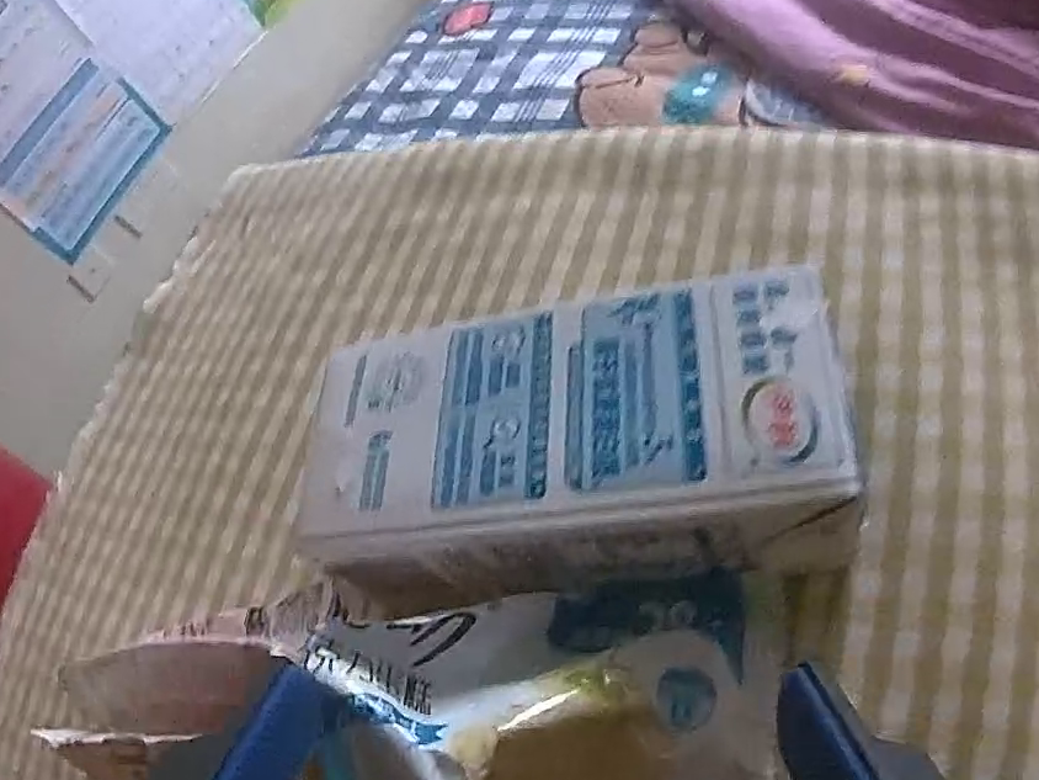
Operator: Would a 80 mm slot accommodate the white carton widthwise? Reply YES or NO.
Robot: YES
